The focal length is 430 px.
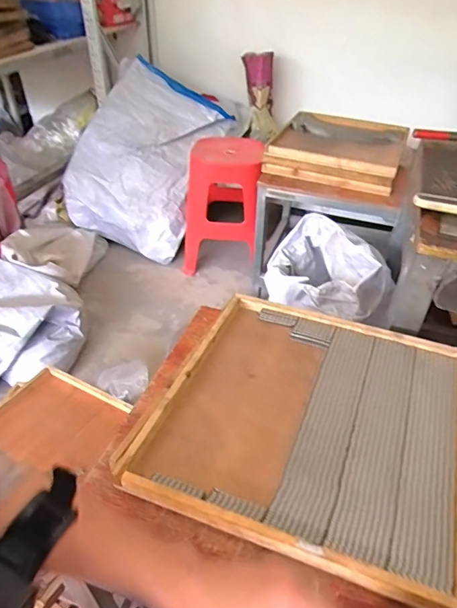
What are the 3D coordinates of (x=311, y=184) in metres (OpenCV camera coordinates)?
(0.256, -0.365, 1.347)

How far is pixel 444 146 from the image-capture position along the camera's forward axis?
99.0 cm

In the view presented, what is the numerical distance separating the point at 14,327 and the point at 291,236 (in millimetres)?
857

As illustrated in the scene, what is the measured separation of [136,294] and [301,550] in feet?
4.83

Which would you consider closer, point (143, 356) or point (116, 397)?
point (116, 397)

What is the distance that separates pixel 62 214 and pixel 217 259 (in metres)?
0.78

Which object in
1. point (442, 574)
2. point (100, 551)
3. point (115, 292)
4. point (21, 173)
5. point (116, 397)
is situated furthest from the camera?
point (21, 173)

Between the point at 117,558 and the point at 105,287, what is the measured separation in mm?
1576

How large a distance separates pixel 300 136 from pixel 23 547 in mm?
1484

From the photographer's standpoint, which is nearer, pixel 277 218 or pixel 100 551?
pixel 100 551

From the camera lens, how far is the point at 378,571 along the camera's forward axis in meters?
0.42

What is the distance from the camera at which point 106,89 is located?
77.30 inches

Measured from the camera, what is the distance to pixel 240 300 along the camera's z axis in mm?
786

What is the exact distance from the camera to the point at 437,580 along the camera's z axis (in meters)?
0.42

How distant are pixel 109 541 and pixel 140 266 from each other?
1.69m

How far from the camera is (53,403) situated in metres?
1.06

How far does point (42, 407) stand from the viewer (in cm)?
106.0

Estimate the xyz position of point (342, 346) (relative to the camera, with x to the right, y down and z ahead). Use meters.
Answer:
(0.188, 0.071, 0.702)

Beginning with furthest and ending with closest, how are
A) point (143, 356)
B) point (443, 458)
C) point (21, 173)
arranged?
1. point (21, 173)
2. point (143, 356)
3. point (443, 458)

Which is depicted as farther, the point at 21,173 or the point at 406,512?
the point at 21,173

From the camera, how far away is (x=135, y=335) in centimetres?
159.8

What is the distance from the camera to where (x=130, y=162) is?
195.7cm

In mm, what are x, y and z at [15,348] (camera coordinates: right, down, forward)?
(-606, 130, 1258)
